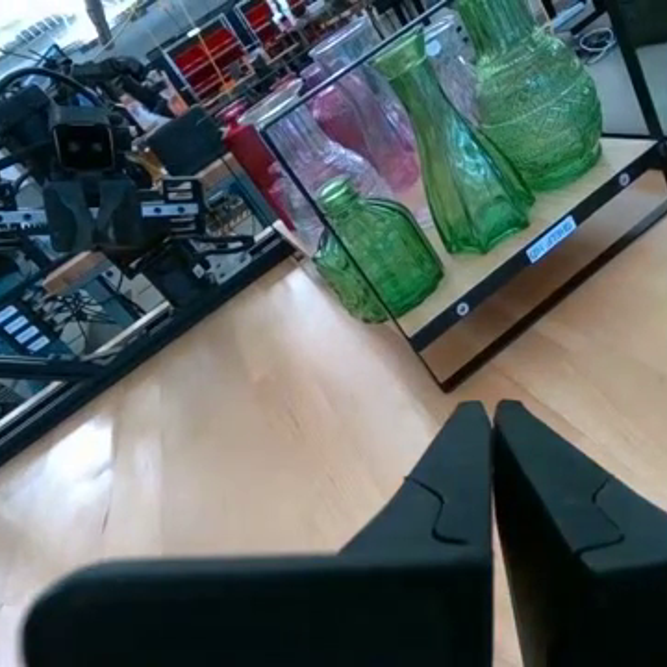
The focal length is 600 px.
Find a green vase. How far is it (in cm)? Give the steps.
Pixel: (475, 188)
Endpoints: (381, 51), (500, 239)
Span in the image = sqrt((500 - 381)^2 + (239 - 51)^2) = 222 px
Actual span: about 12.7 cm
Depth = focal length * actual span / span in the image = 600 * 12.7 / 222 = 34.3 cm
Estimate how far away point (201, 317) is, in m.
0.72
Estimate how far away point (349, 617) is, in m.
0.04
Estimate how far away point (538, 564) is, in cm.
7.4
